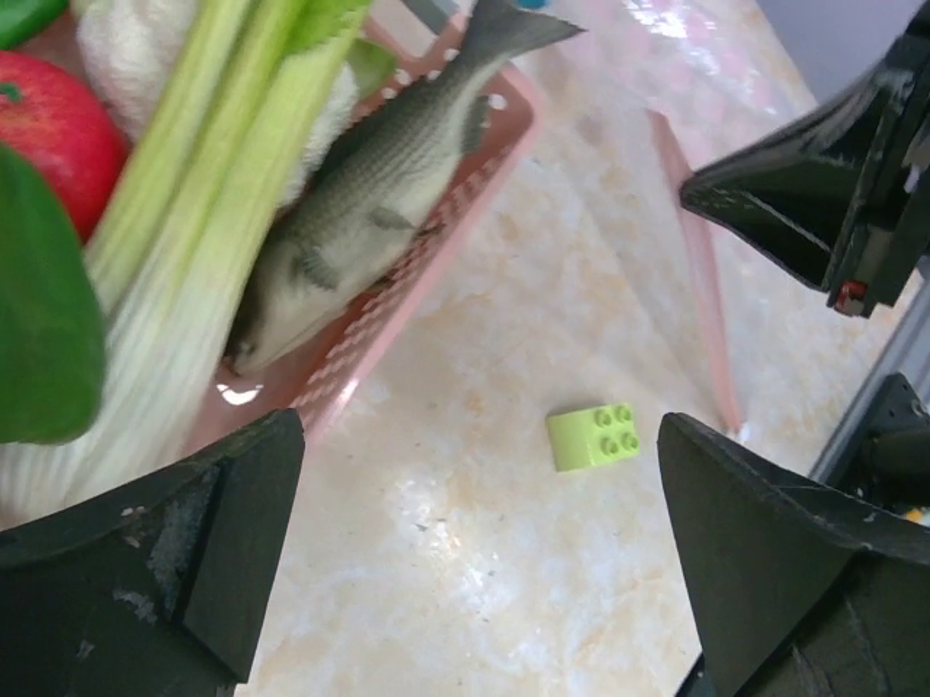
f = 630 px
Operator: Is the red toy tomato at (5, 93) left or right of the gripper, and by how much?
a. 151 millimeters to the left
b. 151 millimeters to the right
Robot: a.
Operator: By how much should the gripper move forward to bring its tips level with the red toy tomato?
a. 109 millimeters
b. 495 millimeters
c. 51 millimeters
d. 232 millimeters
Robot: a.
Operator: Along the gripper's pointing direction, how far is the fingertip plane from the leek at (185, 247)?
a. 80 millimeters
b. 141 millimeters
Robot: a.
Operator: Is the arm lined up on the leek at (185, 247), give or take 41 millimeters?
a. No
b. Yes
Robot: a.
